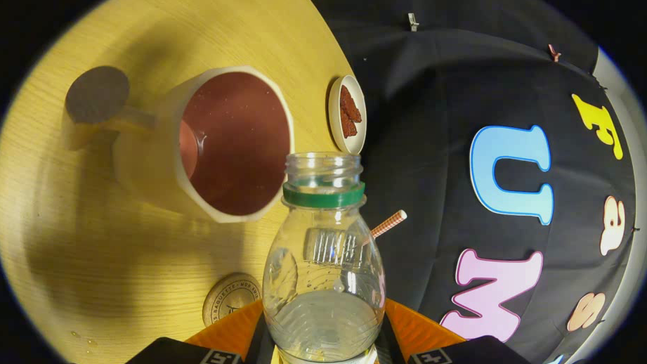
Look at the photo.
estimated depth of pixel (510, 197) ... 46.8 centimeters.
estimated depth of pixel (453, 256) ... 49.1 centimeters.
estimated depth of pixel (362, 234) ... 9.4 centimeters.
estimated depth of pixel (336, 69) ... 51.8 centimeters.
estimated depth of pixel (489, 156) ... 51.9 centimeters.
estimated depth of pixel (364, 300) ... 8.5 centimeters.
